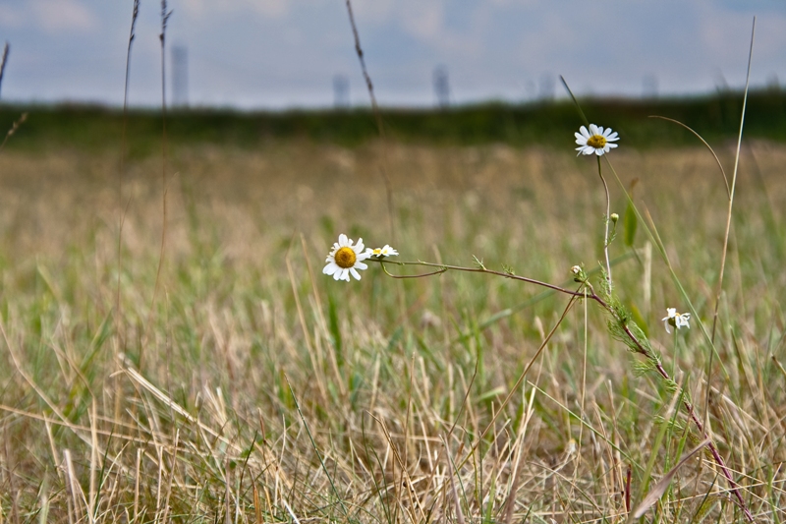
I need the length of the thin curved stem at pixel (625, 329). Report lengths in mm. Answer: It's about 287 mm long.
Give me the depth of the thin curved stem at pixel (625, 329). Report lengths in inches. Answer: The camera is 23.3 in from the thin curved stem at pixel (625, 329).
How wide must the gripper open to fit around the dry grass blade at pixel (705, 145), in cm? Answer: I'd put it at 0.2 cm.
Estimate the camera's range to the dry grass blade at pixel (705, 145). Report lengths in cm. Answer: 63.0 cm from the camera.
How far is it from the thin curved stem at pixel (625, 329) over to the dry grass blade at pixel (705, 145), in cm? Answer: I get 14.1 cm.
